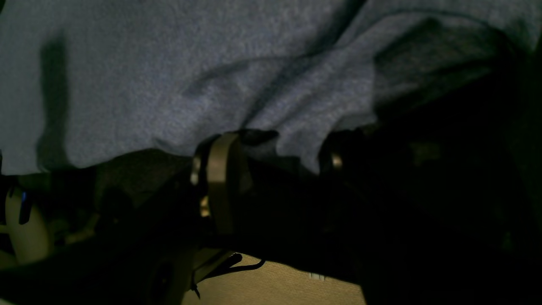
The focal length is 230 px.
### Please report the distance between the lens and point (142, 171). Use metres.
0.188

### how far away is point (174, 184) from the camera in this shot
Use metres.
0.074

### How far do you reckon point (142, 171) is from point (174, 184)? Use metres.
0.137

